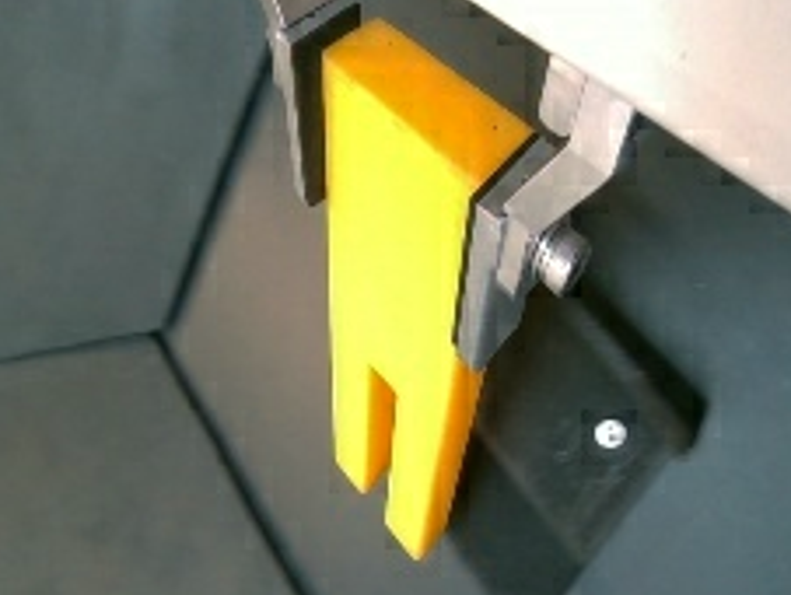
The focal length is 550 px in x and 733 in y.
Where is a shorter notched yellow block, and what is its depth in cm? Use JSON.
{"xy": [407, 141], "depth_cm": 12.5}
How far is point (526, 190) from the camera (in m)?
0.10
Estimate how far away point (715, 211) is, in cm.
22.2
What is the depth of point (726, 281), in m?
0.22
